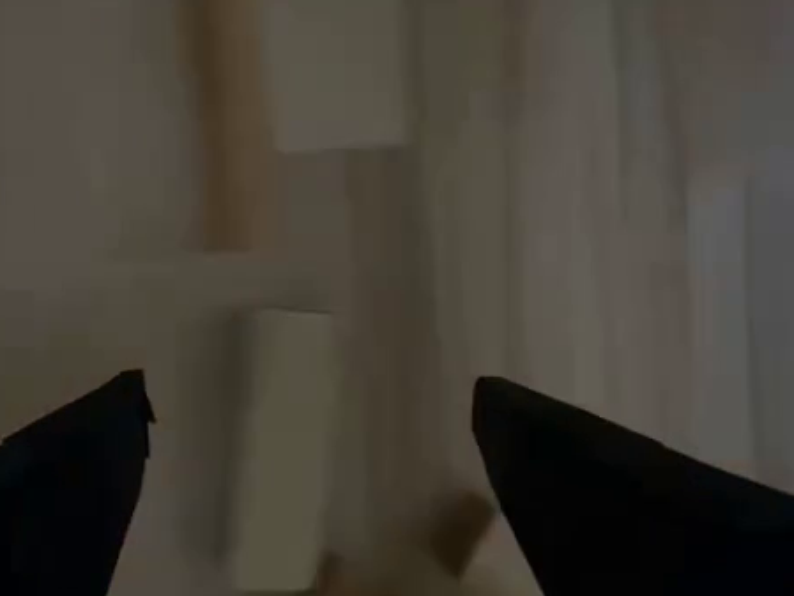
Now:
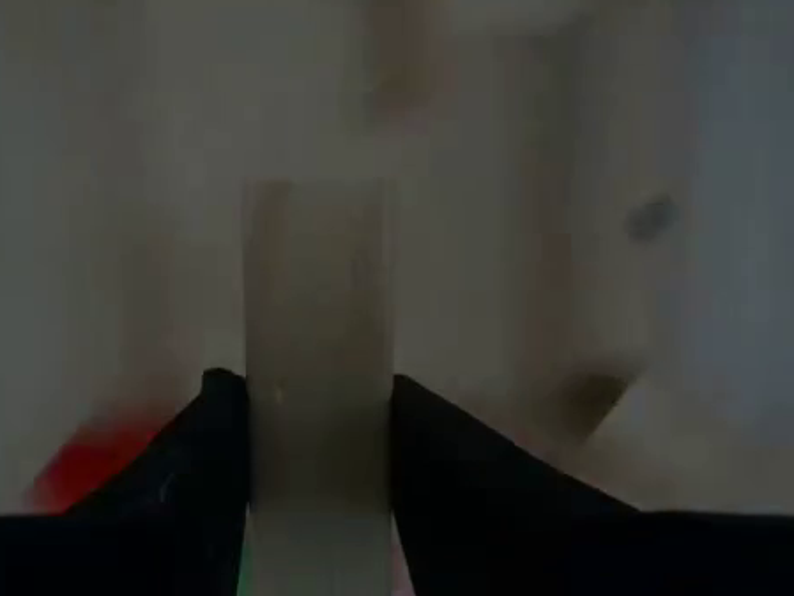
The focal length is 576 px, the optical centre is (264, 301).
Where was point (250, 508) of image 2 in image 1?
moved
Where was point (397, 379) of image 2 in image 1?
on the gripper
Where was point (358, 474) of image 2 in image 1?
moved
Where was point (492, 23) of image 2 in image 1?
[296, 133]
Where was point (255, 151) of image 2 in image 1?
[39, 269]
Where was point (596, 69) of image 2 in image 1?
[401, 181]
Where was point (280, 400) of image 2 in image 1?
moved
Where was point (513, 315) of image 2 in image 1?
[342, 437]
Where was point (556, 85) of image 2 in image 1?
[364, 196]
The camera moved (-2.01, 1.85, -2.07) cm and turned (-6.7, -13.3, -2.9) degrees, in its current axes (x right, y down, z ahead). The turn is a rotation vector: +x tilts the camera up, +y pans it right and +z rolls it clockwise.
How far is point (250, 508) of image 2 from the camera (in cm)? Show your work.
In image 1: it moved, so can't triangulate
Estimated depth: about 9.9 cm
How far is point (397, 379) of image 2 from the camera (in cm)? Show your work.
In image 1: it moves with the camera, so can't triangulate
Estimated depth: about 10.3 cm
